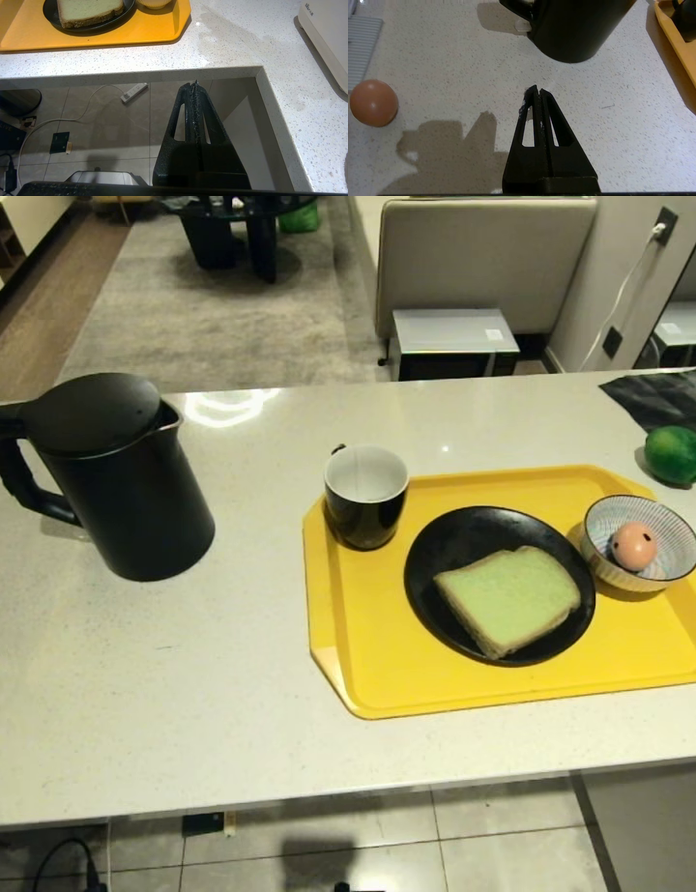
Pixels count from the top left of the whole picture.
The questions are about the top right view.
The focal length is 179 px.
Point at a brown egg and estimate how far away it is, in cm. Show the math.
Location: (374, 103)
Opposite edges: (365, 124), (383, 82)
Apparent size = sqrt((383 - 365)^2 + (124 - 82)^2) = 46 px
Actual size ≈ 5.4 cm
Distance = focal length * actual size / apparent size = 179 * 5.4 / 46 = 21.0 cm
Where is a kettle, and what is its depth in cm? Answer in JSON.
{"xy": [576, 30], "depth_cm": 23.8}
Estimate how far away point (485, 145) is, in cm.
24.1
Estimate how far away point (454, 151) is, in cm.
23.4
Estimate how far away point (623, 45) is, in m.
0.337
